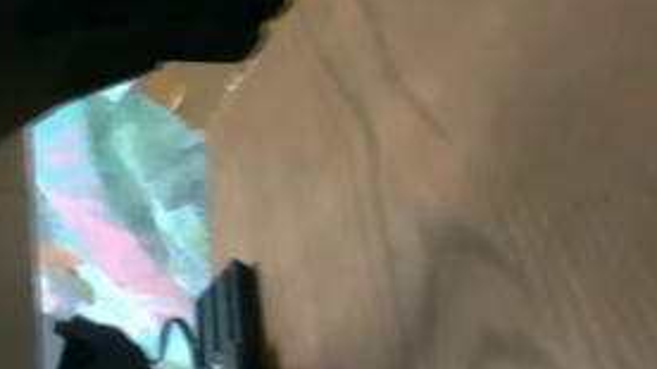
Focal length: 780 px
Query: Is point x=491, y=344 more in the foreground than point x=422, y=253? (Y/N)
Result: Y.
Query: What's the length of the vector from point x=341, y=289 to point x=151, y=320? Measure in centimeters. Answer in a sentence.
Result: Point x=151, y=320 lies at a distance from point x=341, y=289 of about 69.0 centimetres.
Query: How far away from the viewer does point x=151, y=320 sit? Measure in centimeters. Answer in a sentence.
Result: The camera is separated from point x=151, y=320 by 115.9 centimetres.
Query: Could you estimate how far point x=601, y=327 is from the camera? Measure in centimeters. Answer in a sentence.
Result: From where the picture was taken, point x=601, y=327 is about 36.7 centimetres away.
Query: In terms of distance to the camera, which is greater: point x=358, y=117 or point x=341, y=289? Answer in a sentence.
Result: Comparing how far point x=358, y=117 and point x=341, y=289 are from the camera, the farther is point x=358, y=117.
